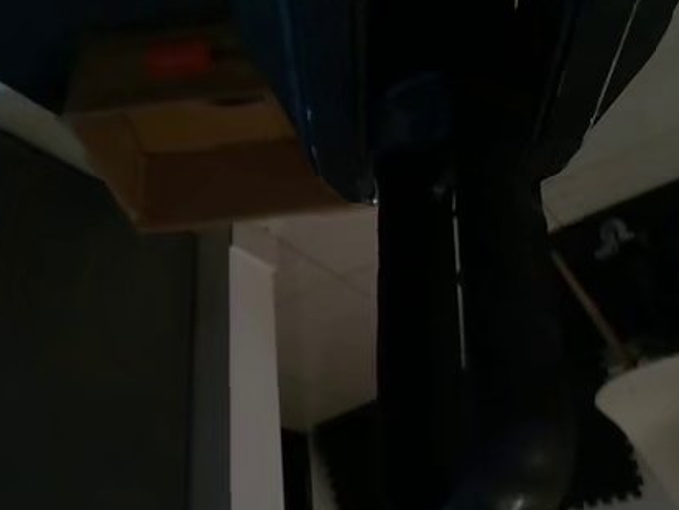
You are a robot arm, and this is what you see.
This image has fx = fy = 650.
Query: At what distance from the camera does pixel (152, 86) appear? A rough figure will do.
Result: 94cm.
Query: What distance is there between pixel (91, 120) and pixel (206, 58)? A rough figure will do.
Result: 22cm.
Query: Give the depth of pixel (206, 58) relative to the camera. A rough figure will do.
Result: 96cm.
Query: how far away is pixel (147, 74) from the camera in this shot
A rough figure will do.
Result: 95cm.
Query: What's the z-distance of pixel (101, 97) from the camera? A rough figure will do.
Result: 93cm.
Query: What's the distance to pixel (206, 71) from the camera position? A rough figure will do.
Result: 95cm.
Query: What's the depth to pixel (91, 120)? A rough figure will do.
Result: 103cm.
